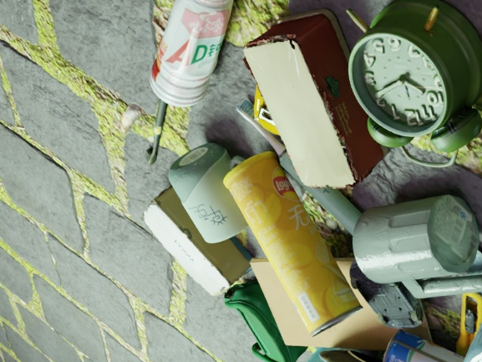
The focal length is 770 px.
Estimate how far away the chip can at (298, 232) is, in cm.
89.0
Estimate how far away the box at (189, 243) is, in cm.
111.6
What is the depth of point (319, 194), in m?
0.867
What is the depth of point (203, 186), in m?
0.931
